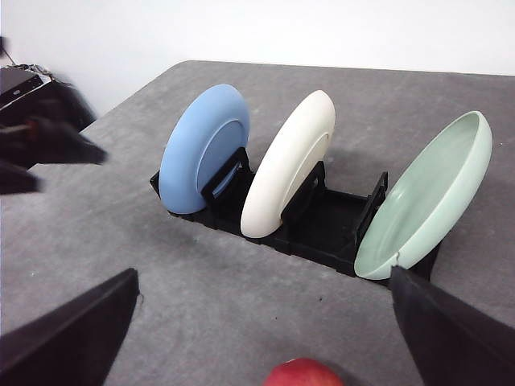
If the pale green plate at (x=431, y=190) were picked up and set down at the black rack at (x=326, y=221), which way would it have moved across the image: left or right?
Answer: Left
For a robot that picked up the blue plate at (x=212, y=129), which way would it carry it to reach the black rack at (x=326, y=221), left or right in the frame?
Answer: Right
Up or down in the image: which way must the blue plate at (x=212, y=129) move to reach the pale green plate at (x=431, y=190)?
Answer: Down
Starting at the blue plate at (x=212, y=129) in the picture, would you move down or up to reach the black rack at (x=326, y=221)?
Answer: Down
